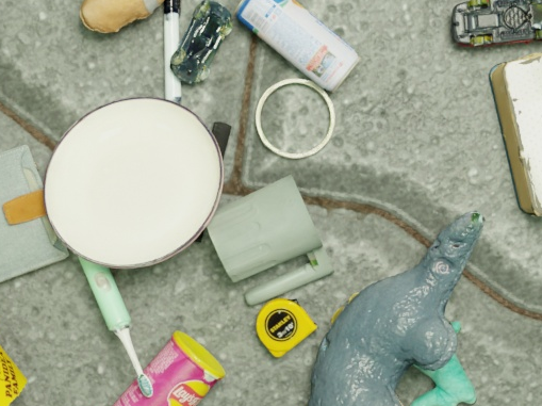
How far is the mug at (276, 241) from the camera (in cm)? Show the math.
Edge pixels: (245, 195), (289, 291)
Real span parallel to the image plane ≈ 11.2 cm
Span in the image = √((289 - 245)² + (291 - 195)²) = 106 px
Focal length ≈ 980 px
Distance from the camera = focal length × real span / span in the image = 980 × 11.2 / 106 = 103.5 cm
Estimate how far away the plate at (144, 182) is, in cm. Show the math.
Edge pixels: (43, 182), (223, 182)
Real span parallel to the image plane ≈ 18.8 cm
Span in the image = 223 - 43 = 180 px
Distance from the camera = focal length × real span / span in the image = 980 × 18.8 / 180 = 102.4 cm
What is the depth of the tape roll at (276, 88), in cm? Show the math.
Edge pixels: (253, 118), (336, 118)
Real span parallel to the image plane ≈ 8.9 cm
Span in the image = 336 - 253 = 83 px
Distance from the camera = focal length × real span / span in the image = 980 × 8.9 / 83 = 105.1 cm
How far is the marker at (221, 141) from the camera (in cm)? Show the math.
Edge pixels: (220, 121), (204, 237)
Real span parallel to the image plane ≈ 12.6 cm
Span in the image = √((220 - 204)² + (237 - 121)²) = 117 px
Distance from the camera = focal length × real span / span in the image = 980 × 12.6 / 117 = 105.5 cm
